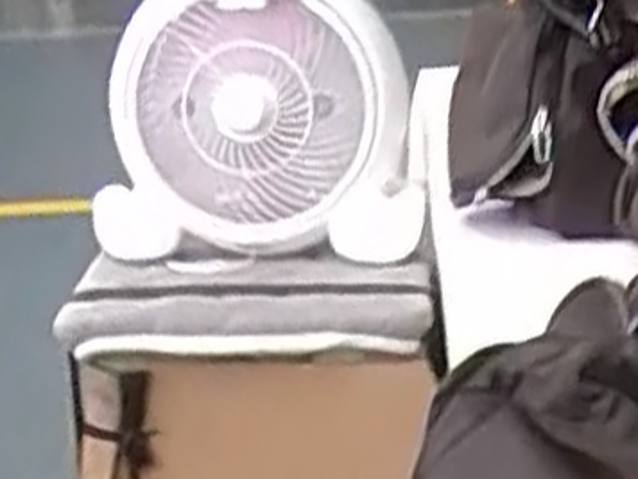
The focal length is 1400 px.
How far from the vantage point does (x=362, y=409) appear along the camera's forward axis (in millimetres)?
1005

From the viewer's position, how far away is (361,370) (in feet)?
3.290

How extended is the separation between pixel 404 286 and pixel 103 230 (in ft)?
0.818

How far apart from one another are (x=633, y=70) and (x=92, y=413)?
59.3cm

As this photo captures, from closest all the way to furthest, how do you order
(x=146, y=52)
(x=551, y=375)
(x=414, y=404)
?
1. (x=551, y=375)
2. (x=414, y=404)
3. (x=146, y=52)

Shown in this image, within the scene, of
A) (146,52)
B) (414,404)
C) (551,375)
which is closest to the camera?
(551,375)

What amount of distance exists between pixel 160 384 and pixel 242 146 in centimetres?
19.4

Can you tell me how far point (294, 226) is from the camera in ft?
3.581

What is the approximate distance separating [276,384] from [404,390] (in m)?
0.091

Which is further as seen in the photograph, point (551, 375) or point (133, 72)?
point (133, 72)

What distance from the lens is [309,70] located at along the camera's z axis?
3.405ft

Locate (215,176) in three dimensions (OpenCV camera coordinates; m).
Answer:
(-0.080, -0.049, 1.092)

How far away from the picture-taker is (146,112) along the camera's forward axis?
1.102 metres

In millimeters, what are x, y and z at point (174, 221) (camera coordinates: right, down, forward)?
(-113, -14, 1103)

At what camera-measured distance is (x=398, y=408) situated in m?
0.998

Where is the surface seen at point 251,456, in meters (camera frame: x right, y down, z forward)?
(-0.048, 0.156, 1.015)

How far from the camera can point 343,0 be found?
1.030 meters

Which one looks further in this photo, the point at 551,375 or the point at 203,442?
the point at 203,442

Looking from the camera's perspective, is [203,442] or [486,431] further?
[203,442]

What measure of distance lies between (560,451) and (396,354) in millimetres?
489

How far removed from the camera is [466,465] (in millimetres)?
528

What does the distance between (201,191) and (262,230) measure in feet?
0.186

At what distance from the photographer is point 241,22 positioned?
41.31 inches
